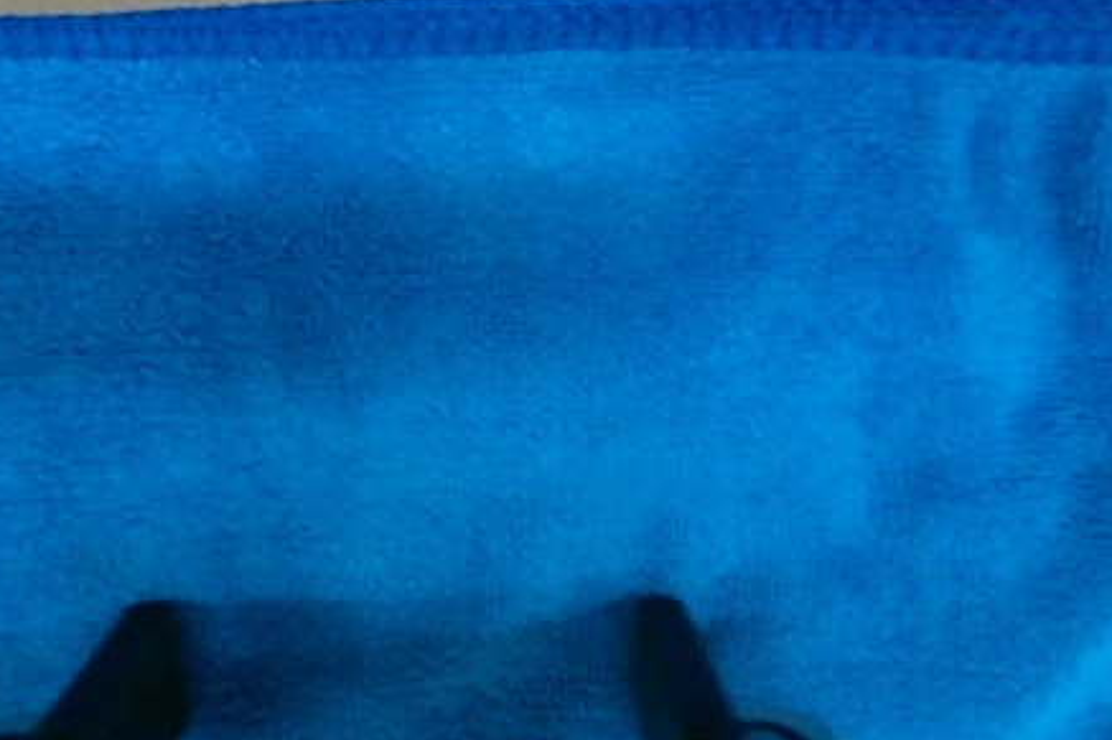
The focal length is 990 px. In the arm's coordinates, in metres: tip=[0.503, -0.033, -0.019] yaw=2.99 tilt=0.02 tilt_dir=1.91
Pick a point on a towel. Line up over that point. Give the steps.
Towel: pixel (395, 336)
Where the gripper would land: (406, 636)
Offset right in the image ≈ 0.001 m
Offset up in the image ≈ 0.055 m
Image right, in the arm's axes = (cos(yaw), sin(yaw)) = (cos(2.99), sin(2.99)) = (-0.989, 0.151)
Image up, in the arm's axes = (-sin(yaw), cos(yaw)) = (-0.151, -0.989)
Move = offset right × image right + offset up × image up = 0.001 × (-0.989, 0.151) + 0.055 × (-0.151, -0.989) = (-0.009, -0.054) m
New position = tip + move = (0.503, -0.033) + (-0.009, -0.054) = (0.494, -0.087) m
Length of the move = √((-0.009)² + (-0.054)²) = 0.055 m
Lined up before the move (within 0.02 m)? 0.055 ≥ 0.02, so no
